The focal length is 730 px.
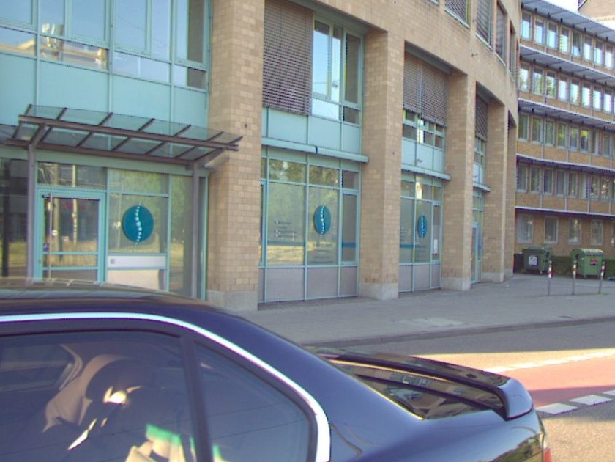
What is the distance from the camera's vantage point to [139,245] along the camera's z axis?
14261mm

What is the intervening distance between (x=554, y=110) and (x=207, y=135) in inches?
1471

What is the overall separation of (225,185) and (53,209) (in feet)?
12.9

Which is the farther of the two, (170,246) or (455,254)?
(455,254)

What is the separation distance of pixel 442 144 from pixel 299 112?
317 inches

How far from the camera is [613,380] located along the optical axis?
8.80m

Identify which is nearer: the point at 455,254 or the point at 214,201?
the point at 214,201

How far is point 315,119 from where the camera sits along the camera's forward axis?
17.8 metres

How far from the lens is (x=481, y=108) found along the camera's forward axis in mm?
27416

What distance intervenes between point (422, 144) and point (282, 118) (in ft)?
22.2

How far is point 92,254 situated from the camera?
1414 cm

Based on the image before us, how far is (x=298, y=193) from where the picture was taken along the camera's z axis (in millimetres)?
17337

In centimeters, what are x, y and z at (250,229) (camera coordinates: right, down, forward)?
(-120, -3, 1516)

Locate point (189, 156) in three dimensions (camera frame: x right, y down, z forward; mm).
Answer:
(-2363, -1435, 14692)

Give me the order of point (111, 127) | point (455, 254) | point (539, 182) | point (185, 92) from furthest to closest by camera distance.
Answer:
point (539, 182), point (455, 254), point (185, 92), point (111, 127)

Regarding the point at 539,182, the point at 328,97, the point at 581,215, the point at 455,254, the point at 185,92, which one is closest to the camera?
the point at 185,92

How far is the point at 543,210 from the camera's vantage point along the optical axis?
47277mm

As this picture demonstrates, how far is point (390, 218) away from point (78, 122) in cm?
942

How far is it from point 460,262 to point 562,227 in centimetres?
2813

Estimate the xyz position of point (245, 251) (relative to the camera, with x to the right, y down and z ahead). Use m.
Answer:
(-1.28, 0.42, 15.08)

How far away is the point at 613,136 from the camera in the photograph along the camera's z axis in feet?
174

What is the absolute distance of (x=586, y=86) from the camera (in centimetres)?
5146

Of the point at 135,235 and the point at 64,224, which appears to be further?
the point at 64,224
